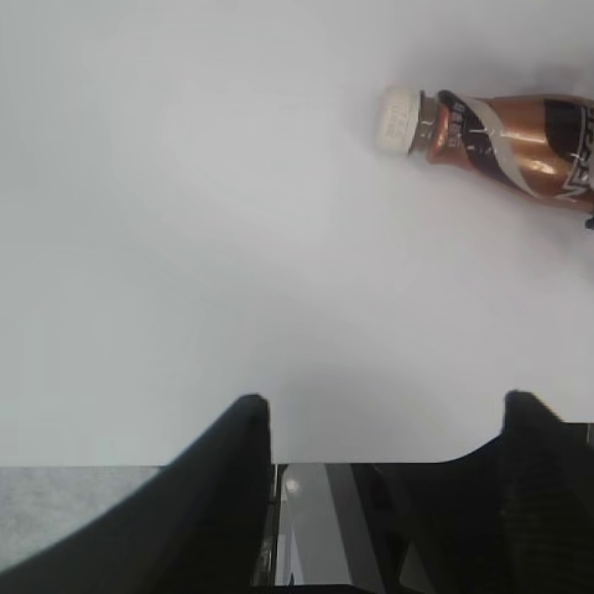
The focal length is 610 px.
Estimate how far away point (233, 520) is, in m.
0.09
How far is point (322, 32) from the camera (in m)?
0.33
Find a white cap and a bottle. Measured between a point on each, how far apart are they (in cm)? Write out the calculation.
White cap: pixel (401, 102), depth ≈ 30.2 cm
Bottle: pixel (530, 142), depth ≈ 30.1 cm
Offset across the image ≈ 6.7 cm
Depth offset = 30.2 − 30.1 = 0.1 cm
Straight-line distance = √(offset across the image² + depth offset²) = √(6.7² + 0.1²) = 6.7 cm
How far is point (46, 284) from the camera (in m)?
0.32
